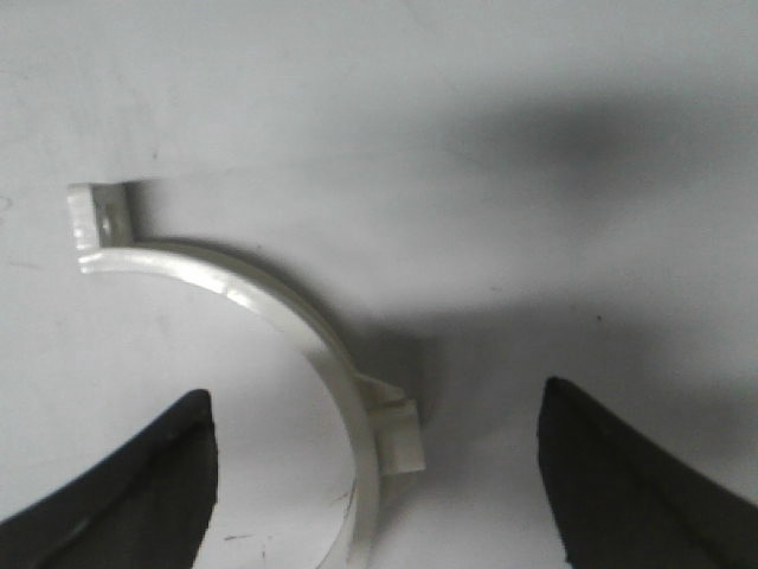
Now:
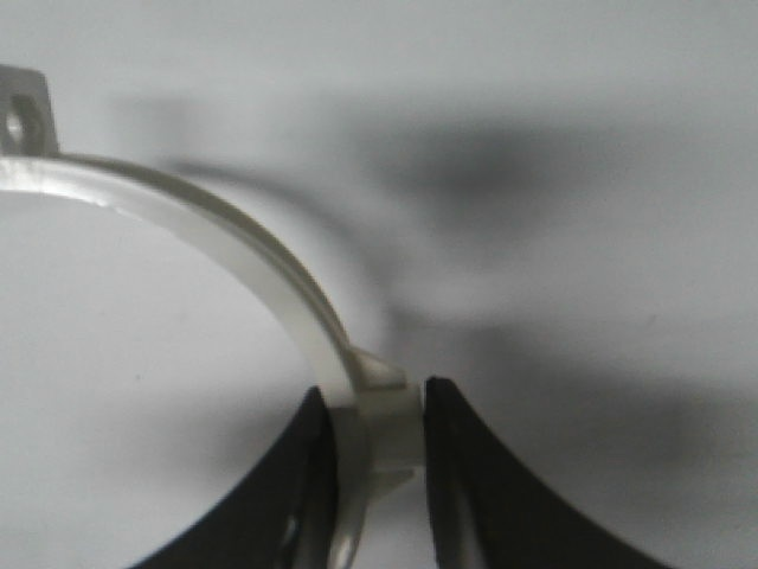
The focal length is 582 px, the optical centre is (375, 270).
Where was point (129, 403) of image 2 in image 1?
out of view
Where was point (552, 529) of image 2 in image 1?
on the gripper
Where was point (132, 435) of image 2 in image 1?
out of view
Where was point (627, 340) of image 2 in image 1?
out of view
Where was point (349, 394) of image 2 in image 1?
moved
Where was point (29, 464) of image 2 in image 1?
out of view
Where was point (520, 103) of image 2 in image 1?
out of view
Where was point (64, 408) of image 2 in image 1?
out of view
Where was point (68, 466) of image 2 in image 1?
out of view
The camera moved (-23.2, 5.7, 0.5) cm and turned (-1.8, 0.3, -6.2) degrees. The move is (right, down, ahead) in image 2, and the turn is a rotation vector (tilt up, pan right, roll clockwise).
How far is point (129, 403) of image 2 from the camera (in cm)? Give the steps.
In image 1: out of view, so can't triangulate
Depth ≈ 16.0 cm
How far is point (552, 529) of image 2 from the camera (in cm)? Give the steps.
In image 1: it moves with the camera, so can't triangulate
Depth ≈ 6.7 cm
